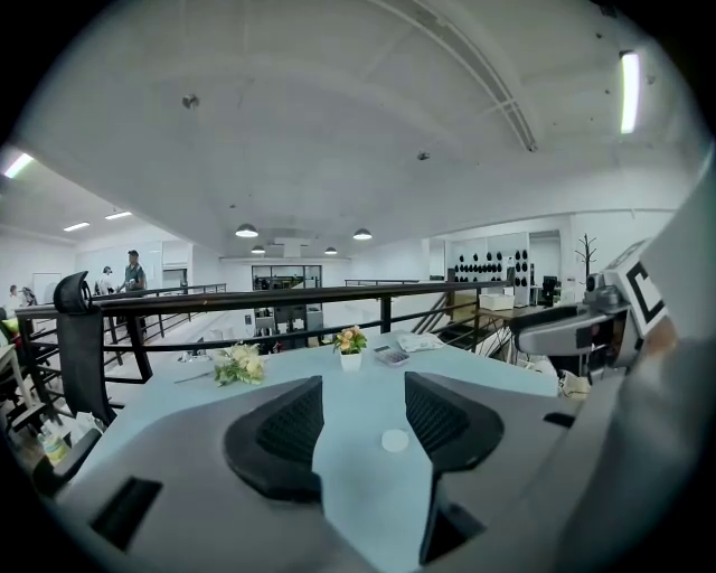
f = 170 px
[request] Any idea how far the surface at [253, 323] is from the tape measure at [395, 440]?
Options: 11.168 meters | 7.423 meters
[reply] 7.423 meters
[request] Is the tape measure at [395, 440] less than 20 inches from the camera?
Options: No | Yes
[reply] Yes
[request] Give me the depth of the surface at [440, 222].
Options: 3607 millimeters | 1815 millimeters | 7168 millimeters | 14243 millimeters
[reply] 3607 millimeters
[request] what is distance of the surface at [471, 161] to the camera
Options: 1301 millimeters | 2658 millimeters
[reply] 2658 millimeters
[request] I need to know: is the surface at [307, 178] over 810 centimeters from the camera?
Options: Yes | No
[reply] No
